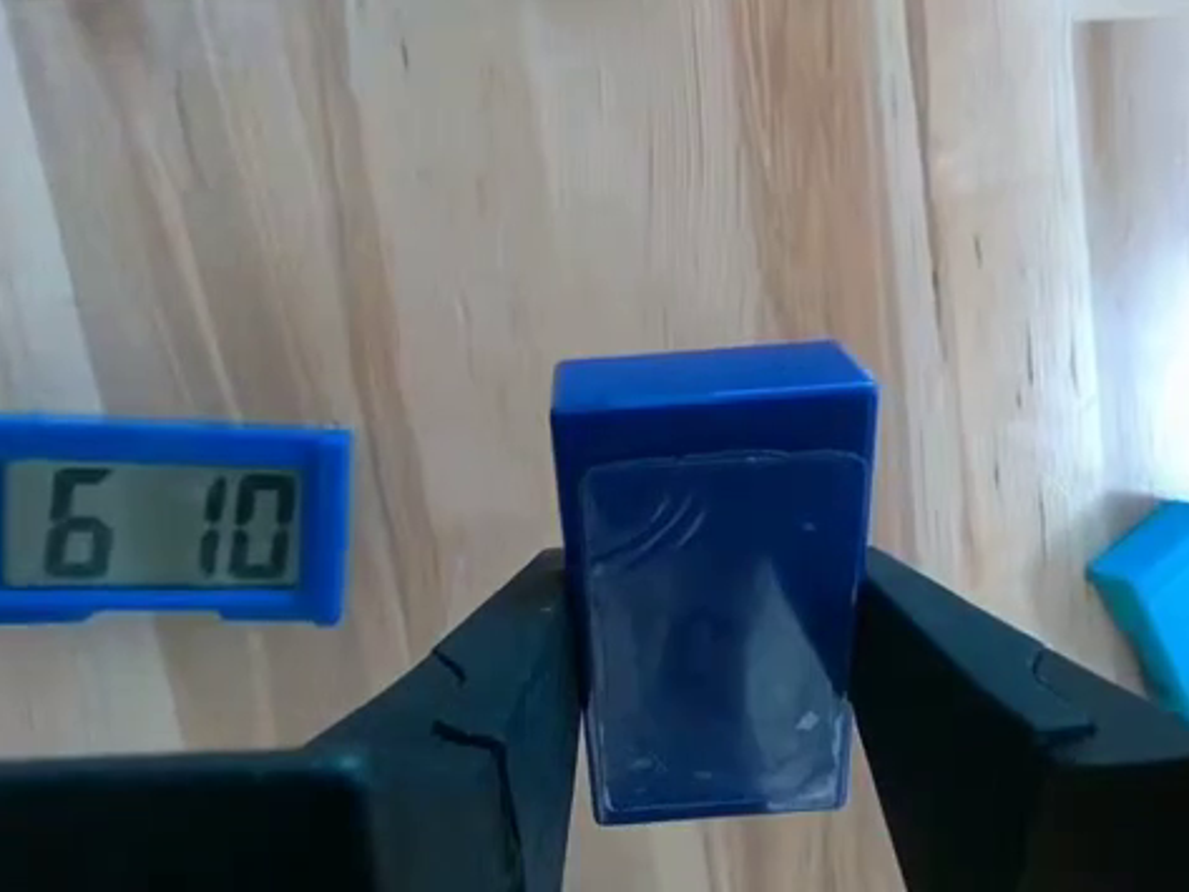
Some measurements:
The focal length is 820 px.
<question>Quick check: how far is the dark blue block at pixel (712, 440) from the blue clock at pixel (104, 513)?
A: 0.211 m
B: 0.411 m
C: 0.108 m
D: 0.055 m</question>
<answer>C</answer>
<question>What would you say the width of the dark blue block at pixel (712, 440) is?
A: 0.015 m
B: 0.031 m</question>
<answer>B</answer>
<question>Find the depth of the blue clock at pixel (104, 513).
A: 0.188 m
B: 0.132 m</question>
<answer>B</answer>
<question>How far from the camera would you say the dark blue block at pixel (712, 440) is?
A: 0.057 m
B: 0.082 m</question>
<answer>B</answer>
